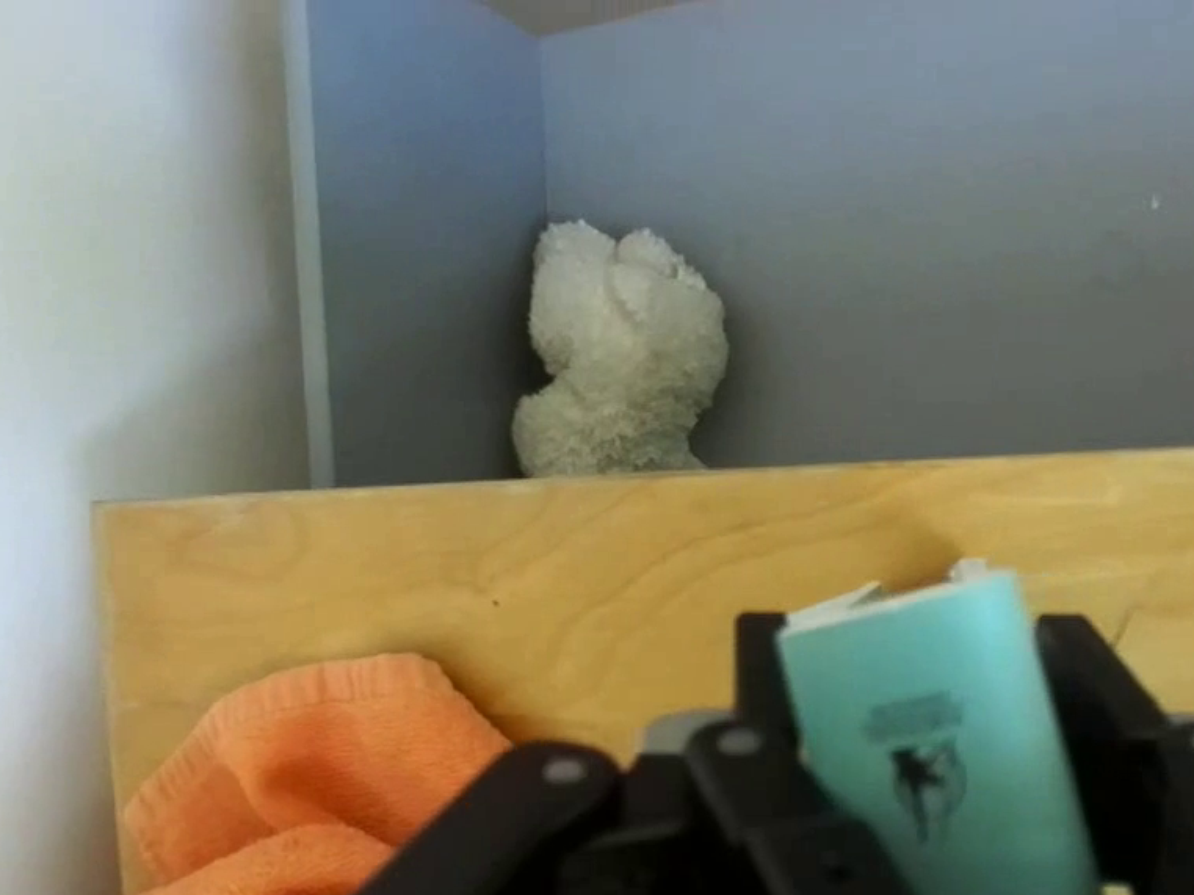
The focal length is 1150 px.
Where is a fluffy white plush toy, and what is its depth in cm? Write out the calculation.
Location: (621, 353)
Edges: (530, 345), (725, 369)
Apparent span = √((725 − 530)² + (369 − 345)²) = 196 px
Actual span ≈ 8.8 cm
Distance = focal length × actual span / apparent span = 1150 × 8.8 / 196 = 51.6 cm
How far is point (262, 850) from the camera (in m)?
0.315
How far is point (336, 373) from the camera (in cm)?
45.1
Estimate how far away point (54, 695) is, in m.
0.448
